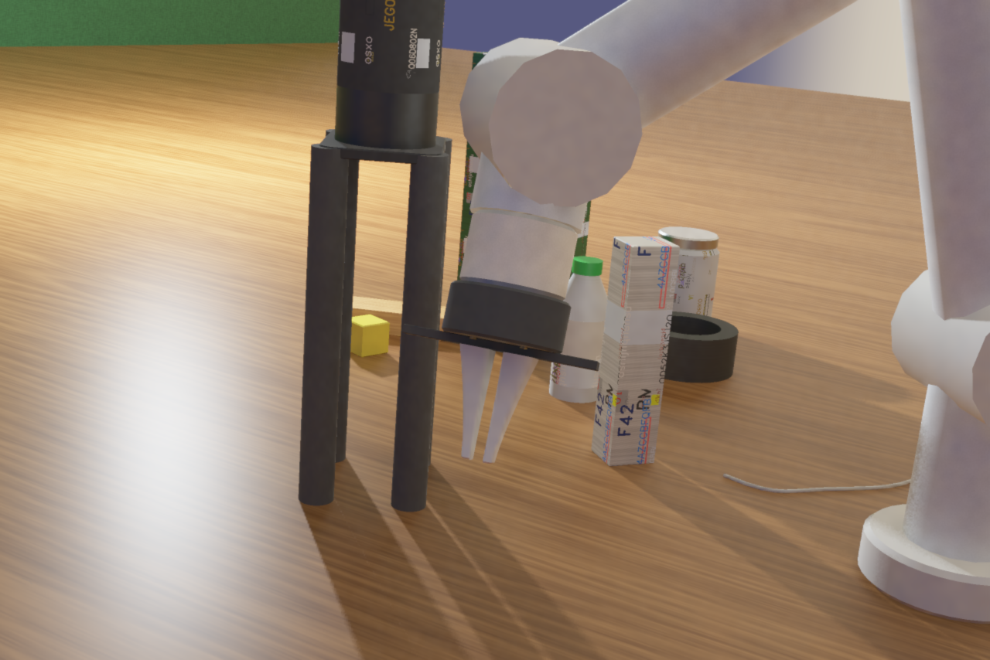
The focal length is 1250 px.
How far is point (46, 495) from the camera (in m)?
0.943
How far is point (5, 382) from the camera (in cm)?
117.3
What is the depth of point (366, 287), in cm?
162.2
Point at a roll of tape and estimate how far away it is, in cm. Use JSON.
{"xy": [700, 350], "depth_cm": 132.6}
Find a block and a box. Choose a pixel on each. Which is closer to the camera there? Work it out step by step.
Block: pixel (369, 335), depth ≈ 133.0 cm
Box: pixel (634, 349), depth ≈ 106.1 cm
Comparison: 106.1 < 133.0
Closer: box
